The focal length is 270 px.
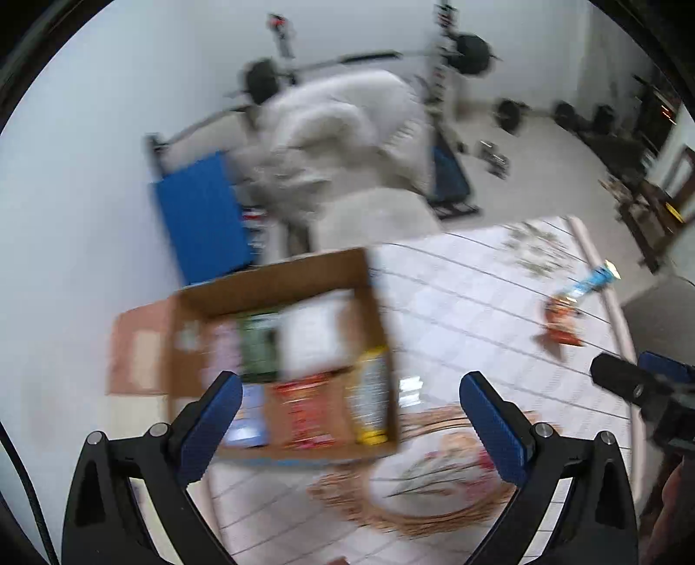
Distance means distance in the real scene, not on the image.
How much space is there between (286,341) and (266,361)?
2.04 inches

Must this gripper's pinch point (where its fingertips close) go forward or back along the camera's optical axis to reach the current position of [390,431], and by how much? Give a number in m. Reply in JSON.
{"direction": "forward", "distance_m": 0.175}

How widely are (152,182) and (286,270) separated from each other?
81.1cm

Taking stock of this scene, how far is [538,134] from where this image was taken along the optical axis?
153.7 centimetres

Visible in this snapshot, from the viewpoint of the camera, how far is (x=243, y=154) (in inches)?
31.35

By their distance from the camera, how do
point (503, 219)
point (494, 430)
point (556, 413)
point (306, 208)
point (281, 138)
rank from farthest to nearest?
point (503, 219) → point (306, 208) → point (281, 138) → point (556, 413) → point (494, 430)

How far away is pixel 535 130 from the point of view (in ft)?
5.14

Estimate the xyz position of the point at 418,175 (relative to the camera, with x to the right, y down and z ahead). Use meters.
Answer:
(0.232, -0.401, 0.818)

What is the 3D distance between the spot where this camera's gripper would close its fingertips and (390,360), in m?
0.24

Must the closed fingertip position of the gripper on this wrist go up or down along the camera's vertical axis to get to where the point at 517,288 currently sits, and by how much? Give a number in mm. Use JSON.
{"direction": "up", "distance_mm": 45}

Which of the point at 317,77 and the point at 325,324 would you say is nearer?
the point at 325,324

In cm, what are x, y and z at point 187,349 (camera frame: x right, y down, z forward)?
(-27.4, 9.2, 38.4)

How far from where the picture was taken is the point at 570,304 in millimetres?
347

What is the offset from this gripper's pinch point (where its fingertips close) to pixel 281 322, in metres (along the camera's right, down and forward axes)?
(-0.098, 0.005, 0.246)

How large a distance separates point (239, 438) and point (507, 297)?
1.577 feet

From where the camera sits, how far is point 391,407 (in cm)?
32.1

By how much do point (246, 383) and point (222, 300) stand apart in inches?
5.68

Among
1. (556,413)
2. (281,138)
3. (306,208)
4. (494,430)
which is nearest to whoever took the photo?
(494,430)

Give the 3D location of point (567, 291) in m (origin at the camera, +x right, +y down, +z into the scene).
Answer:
(0.399, -0.005, 0.367)

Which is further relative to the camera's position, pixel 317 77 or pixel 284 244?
pixel 317 77

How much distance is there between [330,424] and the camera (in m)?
0.35

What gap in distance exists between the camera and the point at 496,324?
376mm

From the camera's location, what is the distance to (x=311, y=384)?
1.156ft

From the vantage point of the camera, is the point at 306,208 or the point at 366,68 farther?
the point at 366,68

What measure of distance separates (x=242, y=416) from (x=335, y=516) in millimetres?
212

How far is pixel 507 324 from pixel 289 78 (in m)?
1.68

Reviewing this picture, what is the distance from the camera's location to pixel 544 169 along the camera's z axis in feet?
4.50
